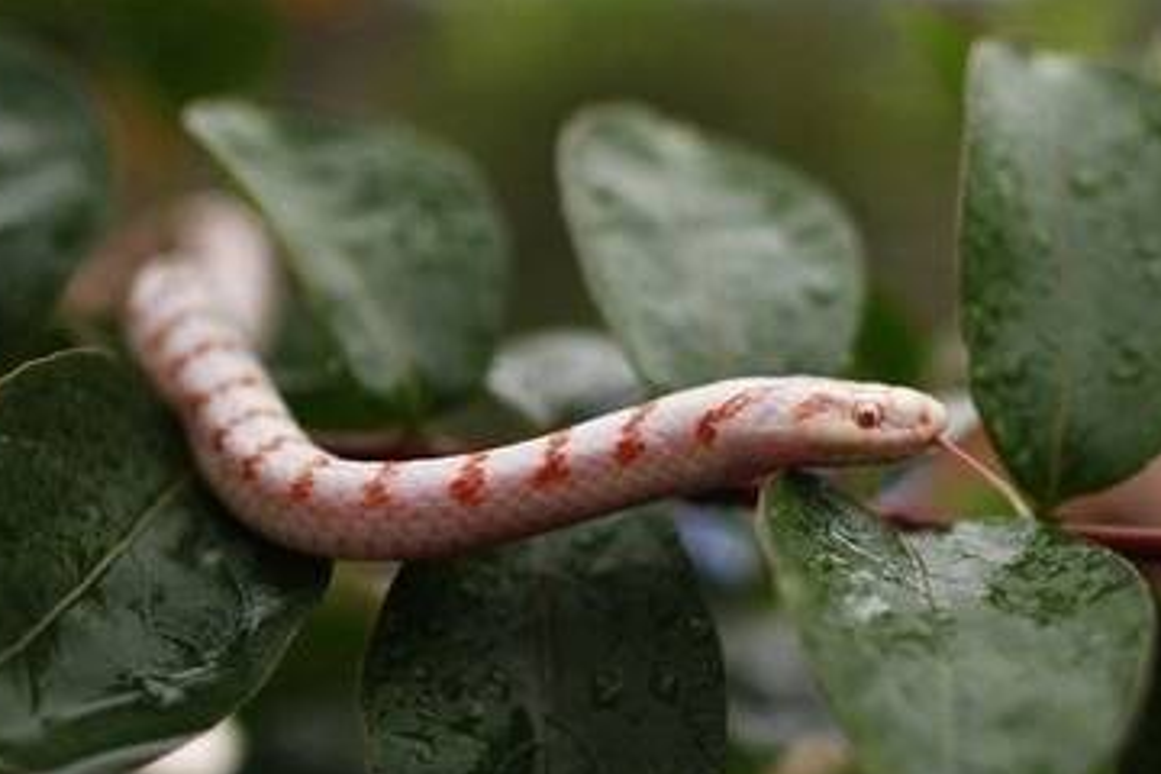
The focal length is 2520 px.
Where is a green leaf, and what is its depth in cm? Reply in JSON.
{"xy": [69, 588], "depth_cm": 20.3}
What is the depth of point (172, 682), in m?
0.202
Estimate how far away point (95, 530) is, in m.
0.210
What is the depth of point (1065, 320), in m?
0.229
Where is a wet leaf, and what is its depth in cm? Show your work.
Pixel: (1091, 266)
Edges: (1081, 62), (1098, 488)
Size in the image = √((1098 − 1081)² + (488 − 62)²) = 426 px
Real size ≈ 3.9 cm
Distance from the camera = focal length × real size ÷ size in the image = 2520 × 3.9 ÷ 426 = 23.1 cm
